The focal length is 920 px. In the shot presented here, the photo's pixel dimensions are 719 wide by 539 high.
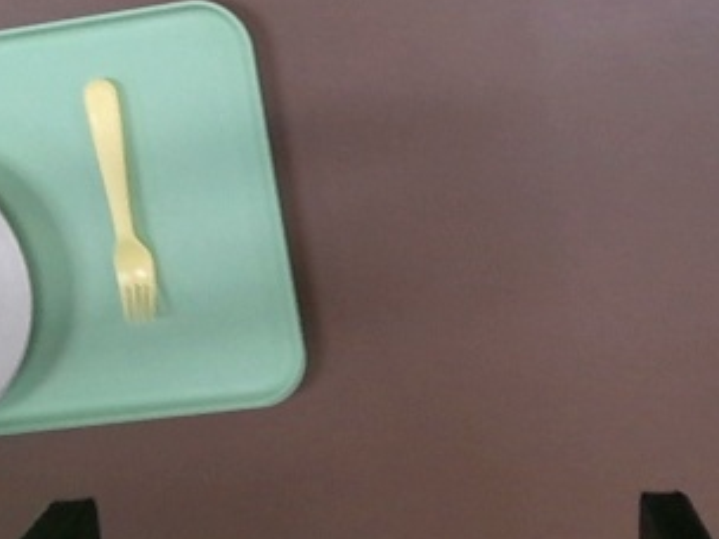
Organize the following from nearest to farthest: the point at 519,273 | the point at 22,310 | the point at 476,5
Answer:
the point at 476,5 → the point at 519,273 → the point at 22,310

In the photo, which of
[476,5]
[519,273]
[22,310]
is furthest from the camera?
[22,310]

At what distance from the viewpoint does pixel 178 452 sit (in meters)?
0.647

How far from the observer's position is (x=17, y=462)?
0.667 m

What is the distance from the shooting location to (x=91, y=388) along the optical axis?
0.642 meters

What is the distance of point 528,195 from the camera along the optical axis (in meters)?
0.564

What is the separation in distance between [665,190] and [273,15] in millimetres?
266

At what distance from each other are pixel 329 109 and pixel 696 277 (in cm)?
25.2

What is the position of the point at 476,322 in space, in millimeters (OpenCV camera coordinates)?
(76, 33, 591)

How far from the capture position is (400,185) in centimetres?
57.6

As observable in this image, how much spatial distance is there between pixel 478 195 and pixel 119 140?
0.762 feet

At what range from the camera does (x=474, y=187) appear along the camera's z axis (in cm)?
56.9

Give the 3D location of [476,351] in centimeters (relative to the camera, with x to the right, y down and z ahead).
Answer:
(7.6, 5.2, 59.6)

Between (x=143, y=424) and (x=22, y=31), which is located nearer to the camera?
(x=22, y=31)

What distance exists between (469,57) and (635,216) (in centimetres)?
14.2

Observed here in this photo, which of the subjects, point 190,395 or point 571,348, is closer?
point 571,348

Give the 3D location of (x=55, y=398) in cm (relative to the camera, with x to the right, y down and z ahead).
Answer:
(-20.4, 8.5, 64.7)

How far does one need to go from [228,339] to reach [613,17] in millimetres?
320

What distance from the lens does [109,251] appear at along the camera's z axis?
2.021 ft

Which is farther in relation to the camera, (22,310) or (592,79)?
(22,310)

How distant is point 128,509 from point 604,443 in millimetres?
328

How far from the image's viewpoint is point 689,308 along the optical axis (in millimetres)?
567

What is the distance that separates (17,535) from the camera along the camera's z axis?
2.236ft
